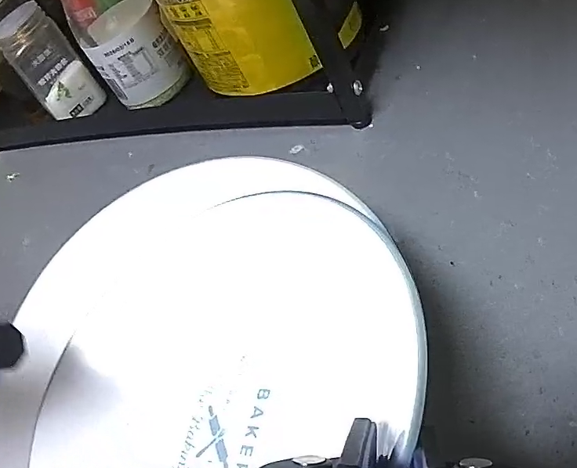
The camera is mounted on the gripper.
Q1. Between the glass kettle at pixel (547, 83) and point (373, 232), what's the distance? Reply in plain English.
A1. I'd need a view that shows the glass kettle, and this one doesn't.

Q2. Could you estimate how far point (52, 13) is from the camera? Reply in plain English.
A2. Looks like 14.5 inches.

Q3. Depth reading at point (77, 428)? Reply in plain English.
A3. It's roughly 8.5 inches from the lens.

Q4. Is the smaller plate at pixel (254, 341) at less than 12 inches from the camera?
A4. Yes.

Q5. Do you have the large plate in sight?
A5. Yes.

